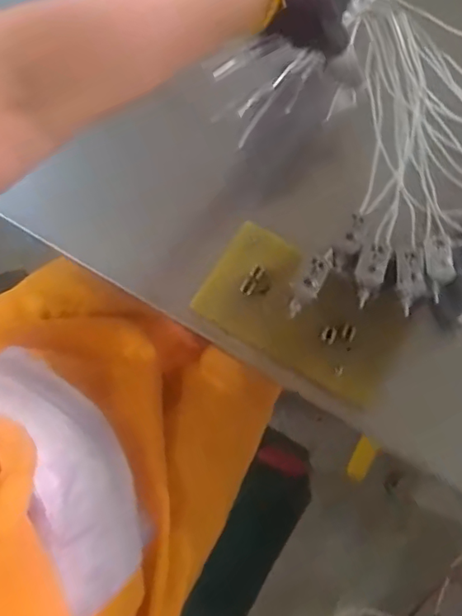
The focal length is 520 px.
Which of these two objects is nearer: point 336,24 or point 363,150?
point 336,24

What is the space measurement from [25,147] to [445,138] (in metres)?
0.40

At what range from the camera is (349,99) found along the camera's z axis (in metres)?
0.49

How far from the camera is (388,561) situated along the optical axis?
108.3cm

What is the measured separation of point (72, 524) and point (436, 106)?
49.5 centimetres

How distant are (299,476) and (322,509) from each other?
9.0 centimetres

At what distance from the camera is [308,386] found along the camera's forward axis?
0.45 metres

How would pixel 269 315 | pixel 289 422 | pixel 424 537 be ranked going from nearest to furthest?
pixel 269 315 < pixel 424 537 < pixel 289 422

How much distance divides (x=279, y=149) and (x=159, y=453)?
347 millimetres

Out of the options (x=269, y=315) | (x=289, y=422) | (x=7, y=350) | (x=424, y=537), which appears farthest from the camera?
(x=289, y=422)

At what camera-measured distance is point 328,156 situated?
1.844 ft

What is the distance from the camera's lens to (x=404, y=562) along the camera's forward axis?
1057 millimetres

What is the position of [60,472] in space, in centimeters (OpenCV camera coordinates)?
(-12.3, 12.0, 40.1)

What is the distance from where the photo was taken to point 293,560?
1.18 m

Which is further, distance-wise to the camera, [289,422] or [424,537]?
[289,422]

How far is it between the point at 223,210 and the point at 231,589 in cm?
97.4

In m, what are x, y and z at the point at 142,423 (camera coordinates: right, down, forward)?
(-0.086, 0.114, 0.537)

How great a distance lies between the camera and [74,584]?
390 mm

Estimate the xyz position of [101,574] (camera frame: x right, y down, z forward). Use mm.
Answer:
(-95, 199, 409)

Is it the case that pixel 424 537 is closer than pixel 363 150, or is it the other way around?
pixel 363 150

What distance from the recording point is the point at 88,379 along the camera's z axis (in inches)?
21.47

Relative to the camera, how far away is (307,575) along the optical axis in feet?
3.80

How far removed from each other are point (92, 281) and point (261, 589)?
92.4 centimetres
